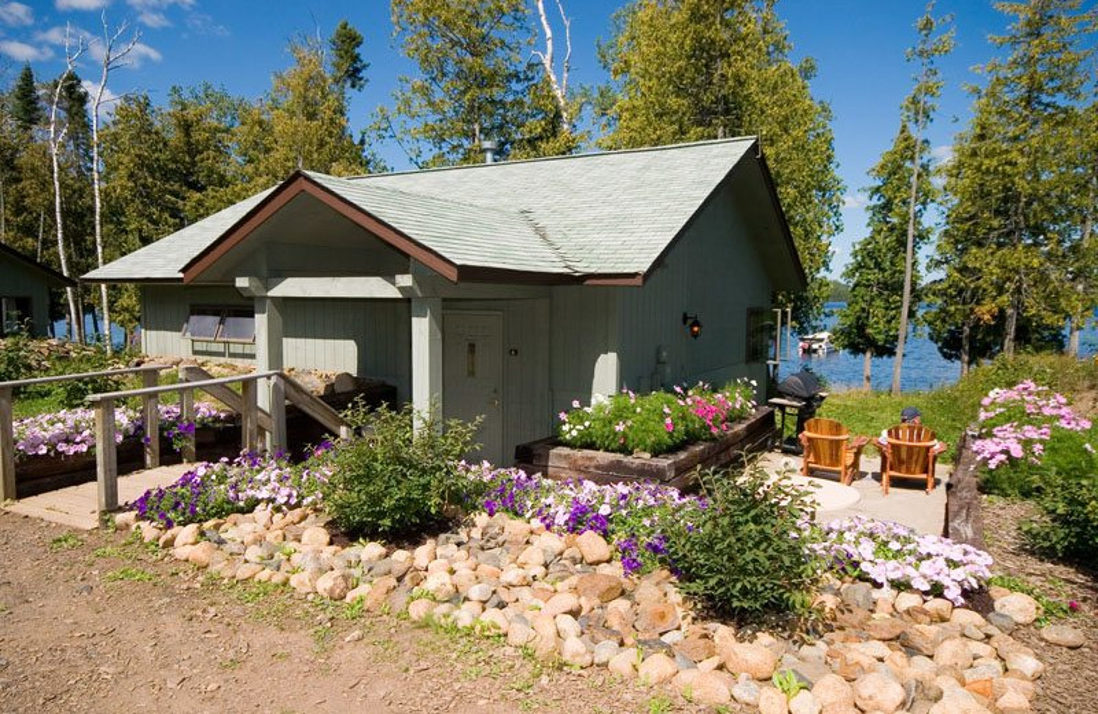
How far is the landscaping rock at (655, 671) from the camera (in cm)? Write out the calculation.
Opposite edges: (637, 670), (678, 670)
Real span: about 21.2 cm
Span in pixels = 678 - 637 = 41 px
Focal length: about 660 px
Distance = focal length * real span / span in pixels = 660 * 21.2 / 41 = 341.3 cm
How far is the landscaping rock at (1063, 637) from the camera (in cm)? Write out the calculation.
Opposite edges: (1040, 631), (1085, 641)
Real span: about 27.0 cm
Span in pixels = sqrt((1085 - 1040)^2 + (641 - 631)^2) = 46 px
Distance = focal length * real span / span in pixels = 660 * 27.0 / 46 = 387.4 cm
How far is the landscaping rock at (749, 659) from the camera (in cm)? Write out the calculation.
Opposite edges: (721, 654), (776, 667)
Real span: about 30.0 cm
Span in pixels = sqrt((776 - 721)^2 + (667 - 654)^2) = 57 px
Distance = focal length * real span / span in pixels = 660 * 30.0 / 57 = 347.4 cm
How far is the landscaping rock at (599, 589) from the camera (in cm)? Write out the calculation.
Opposite edges: (576, 585), (624, 590)
Real span: about 30.7 cm
Span in pixels = sqrt((624 - 576)^2 + (590 - 585)^2) = 48 px
Distance = focal length * real span / span in pixels = 660 * 30.7 / 48 = 422.1 cm
